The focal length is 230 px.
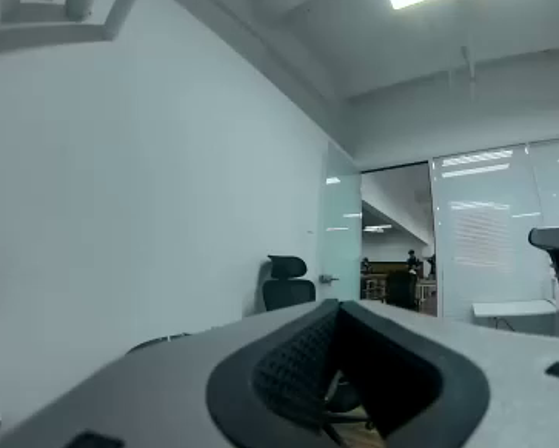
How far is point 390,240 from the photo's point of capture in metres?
4.33

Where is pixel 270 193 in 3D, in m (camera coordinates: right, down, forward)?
(-0.072, -0.226, 1.732)

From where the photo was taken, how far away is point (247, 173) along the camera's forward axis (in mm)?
1569

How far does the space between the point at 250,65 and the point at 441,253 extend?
251.2cm

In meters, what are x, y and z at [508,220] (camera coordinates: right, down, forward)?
(2.244, 0.048, 1.611)

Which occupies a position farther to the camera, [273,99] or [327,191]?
[327,191]

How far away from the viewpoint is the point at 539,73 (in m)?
1.28

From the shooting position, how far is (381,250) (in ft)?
14.43

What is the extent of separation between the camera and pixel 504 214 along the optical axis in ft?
5.41

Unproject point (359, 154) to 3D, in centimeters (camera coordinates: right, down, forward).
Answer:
(104.9, -92.7, 287.4)

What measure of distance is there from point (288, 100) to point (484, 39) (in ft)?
7.50

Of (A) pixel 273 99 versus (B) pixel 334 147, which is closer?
(A) pixel 273 99

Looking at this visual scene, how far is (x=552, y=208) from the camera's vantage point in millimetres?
1287

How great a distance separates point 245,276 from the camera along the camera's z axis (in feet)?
5.05

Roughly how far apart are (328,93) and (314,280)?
2276mm

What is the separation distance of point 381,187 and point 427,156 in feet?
3.73

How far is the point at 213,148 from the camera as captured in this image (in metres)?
1.37

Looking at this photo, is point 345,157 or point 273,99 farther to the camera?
point 345,157

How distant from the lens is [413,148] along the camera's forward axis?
238.1cm

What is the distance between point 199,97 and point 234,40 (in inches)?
32.22

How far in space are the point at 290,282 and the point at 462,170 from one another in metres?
2.17
